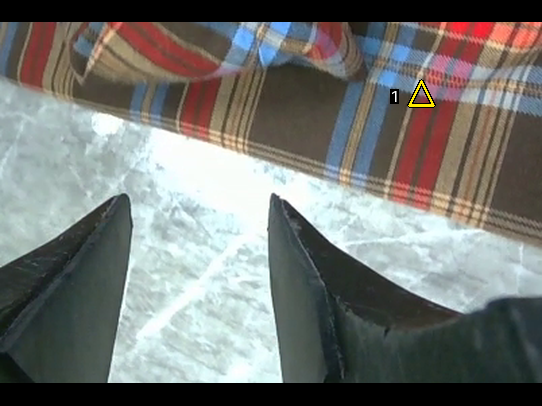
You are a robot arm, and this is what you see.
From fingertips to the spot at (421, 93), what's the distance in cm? approx. 13.6 centimeters
